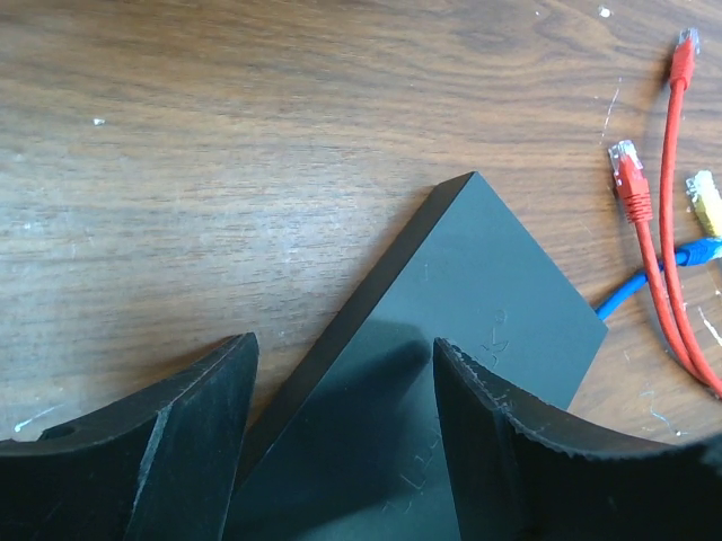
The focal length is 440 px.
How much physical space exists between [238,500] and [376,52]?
0.170 meters

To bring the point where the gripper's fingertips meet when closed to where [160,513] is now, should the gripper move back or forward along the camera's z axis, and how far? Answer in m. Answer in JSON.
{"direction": "back", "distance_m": 0.069}

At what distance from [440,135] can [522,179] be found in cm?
5.0

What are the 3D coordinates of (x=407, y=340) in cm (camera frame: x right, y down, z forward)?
(1.4, 2.3, 15.3)

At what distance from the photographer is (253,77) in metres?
0.156

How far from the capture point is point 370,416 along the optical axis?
0.146 meters

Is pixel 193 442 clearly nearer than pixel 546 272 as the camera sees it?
Yes

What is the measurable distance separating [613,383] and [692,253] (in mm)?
96

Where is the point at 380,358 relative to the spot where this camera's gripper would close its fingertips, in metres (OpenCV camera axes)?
(0.012, 0.004, 0.000)

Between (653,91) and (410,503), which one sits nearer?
(410,503)

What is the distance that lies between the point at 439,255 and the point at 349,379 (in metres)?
0.055

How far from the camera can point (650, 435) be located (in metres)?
0.246

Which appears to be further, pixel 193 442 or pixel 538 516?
pixel 193 442

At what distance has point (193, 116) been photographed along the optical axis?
0.147m

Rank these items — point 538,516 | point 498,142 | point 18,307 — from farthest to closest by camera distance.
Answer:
point 498,142 > point 18,307 > point 538,516

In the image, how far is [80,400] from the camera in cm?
13.1

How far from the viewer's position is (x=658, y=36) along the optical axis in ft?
0.860

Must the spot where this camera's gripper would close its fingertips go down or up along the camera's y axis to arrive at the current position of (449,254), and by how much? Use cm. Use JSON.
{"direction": "up", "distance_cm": 3.2}

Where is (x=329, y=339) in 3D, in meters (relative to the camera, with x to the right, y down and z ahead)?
(-0.014, 0.023, 0.156)

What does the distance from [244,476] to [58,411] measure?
2.29 inches

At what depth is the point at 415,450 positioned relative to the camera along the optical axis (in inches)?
6.02

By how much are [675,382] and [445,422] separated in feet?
0.680

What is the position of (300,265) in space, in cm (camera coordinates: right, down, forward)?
(-2.5, -0.3, 16.2)

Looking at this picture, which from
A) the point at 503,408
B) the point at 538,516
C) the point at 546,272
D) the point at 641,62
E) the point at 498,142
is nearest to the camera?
the point at 538,516

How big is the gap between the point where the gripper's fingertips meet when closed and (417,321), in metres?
0.028

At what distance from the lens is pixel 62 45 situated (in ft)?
0.433

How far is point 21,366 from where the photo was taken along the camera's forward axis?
12.5cm
